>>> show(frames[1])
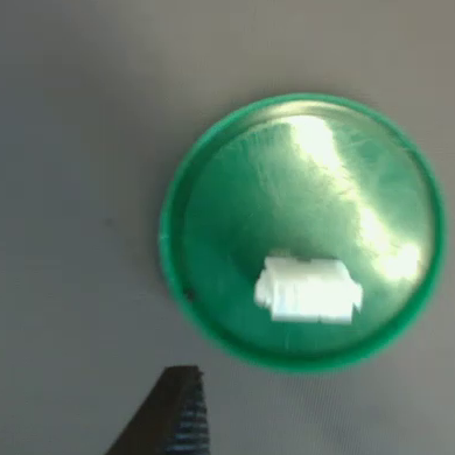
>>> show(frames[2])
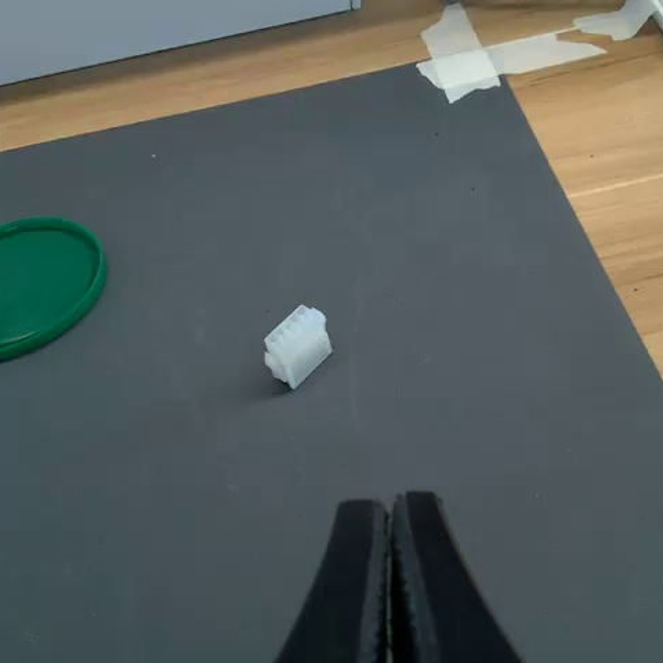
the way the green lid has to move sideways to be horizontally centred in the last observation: right.
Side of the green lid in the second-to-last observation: right.
